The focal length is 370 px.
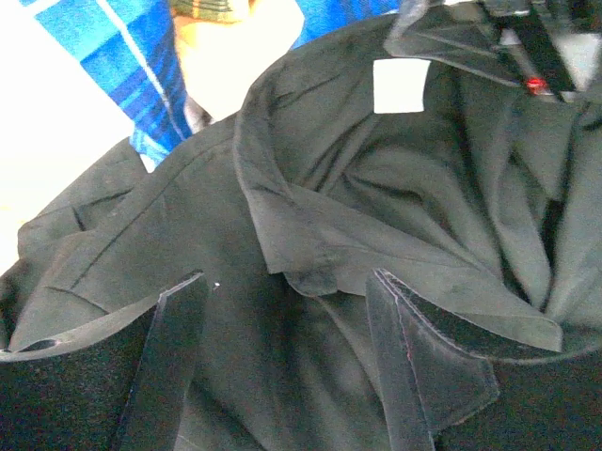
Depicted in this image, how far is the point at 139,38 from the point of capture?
0.628ft

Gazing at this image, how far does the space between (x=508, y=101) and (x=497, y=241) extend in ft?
0.268

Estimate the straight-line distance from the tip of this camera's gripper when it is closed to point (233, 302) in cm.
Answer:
6.1

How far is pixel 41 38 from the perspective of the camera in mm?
161

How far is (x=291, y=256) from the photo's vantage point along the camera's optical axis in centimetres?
21.2

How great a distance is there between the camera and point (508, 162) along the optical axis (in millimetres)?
224

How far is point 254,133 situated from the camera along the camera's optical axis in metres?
0.224

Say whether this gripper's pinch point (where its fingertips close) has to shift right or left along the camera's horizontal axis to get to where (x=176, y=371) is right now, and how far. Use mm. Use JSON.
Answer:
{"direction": "left", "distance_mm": 30}

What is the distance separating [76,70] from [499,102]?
0.742ft

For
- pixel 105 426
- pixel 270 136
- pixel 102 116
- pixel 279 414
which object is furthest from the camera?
pixel 102 116

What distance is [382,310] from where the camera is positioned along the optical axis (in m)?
0.119

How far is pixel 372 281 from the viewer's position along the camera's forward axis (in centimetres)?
13.5

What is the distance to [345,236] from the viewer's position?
220 millimetres

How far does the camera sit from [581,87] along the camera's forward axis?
0.133 m

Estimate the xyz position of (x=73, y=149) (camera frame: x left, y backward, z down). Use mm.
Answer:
(211, -334, -74)

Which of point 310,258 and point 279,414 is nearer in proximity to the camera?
point 279,414

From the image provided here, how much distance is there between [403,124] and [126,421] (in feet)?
0.755

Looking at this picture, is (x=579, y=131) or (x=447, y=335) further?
(x=579, y=131)

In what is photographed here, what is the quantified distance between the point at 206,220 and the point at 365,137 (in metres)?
0.118

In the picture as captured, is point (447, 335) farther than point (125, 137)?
No

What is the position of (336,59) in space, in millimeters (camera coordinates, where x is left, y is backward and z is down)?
(-18, -212, -99)

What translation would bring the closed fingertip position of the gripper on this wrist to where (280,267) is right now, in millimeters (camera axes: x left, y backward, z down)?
(6, -62, 3)

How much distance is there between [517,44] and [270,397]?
17.4 cm

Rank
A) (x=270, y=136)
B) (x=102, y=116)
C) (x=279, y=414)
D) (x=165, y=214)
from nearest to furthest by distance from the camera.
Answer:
(x=279, y=414), (x=165, y=214), (x=270, y=136), (x=102, y=116)

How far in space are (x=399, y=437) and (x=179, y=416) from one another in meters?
0.065

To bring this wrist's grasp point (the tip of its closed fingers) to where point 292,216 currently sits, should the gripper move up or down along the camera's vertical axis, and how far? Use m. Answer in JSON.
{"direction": "up", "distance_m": 0.027}

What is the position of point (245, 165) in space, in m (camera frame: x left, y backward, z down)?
(0.034, -0.216, -0.038)
